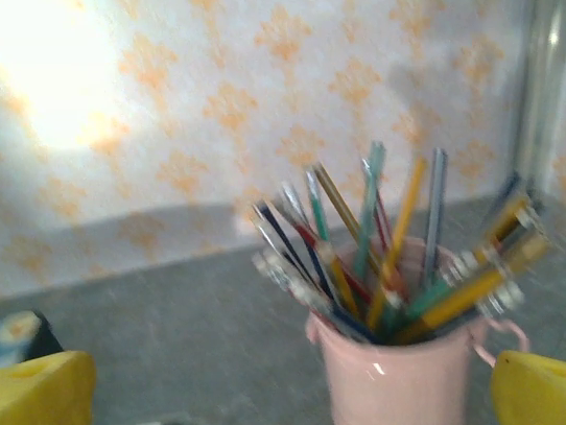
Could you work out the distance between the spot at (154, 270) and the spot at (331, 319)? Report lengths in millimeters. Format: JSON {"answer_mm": 351}
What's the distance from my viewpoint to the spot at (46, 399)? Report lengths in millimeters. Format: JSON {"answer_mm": 78}
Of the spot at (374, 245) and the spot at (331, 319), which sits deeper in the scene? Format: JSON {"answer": "spot at (374, 245)"}
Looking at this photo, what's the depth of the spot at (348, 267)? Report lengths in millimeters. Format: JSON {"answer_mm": 263}
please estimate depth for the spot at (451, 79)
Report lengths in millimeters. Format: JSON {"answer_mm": 468}
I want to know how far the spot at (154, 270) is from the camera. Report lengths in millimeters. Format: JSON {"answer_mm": 490}
